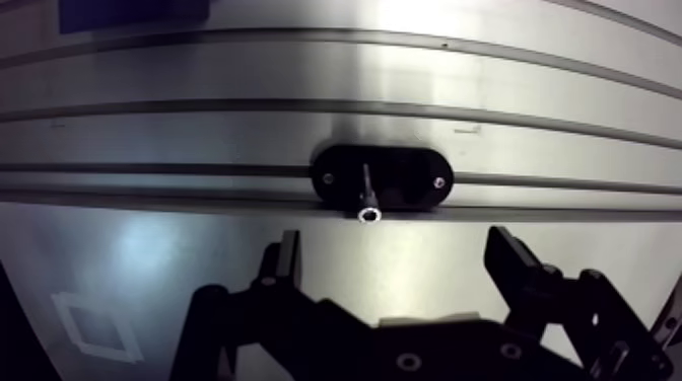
The real width of the black oval holder is roughly 47 mm.
The overall length of the black oval holder works out to 106 mm.
From the viewpoint of this photo, the grooved aluminium table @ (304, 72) is 254 mm away.
